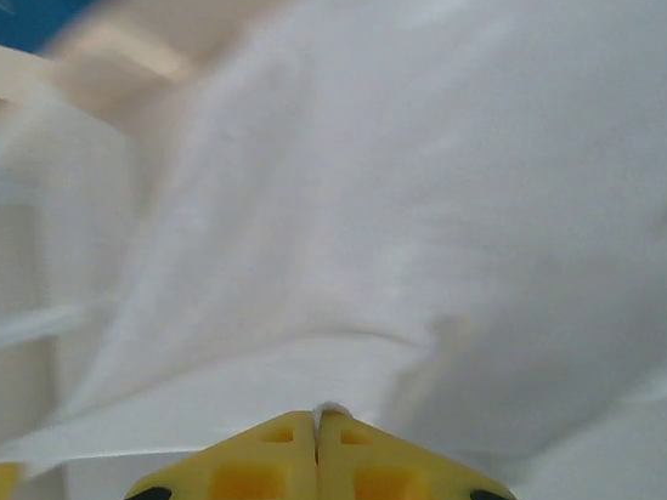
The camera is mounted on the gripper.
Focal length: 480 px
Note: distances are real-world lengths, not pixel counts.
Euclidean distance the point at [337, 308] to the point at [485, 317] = 12.7 centimetres.
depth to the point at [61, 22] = 39.5 centimetres.
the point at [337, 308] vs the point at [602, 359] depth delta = 11.6 centimetres.
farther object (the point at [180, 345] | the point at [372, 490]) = The point at [180, 345].
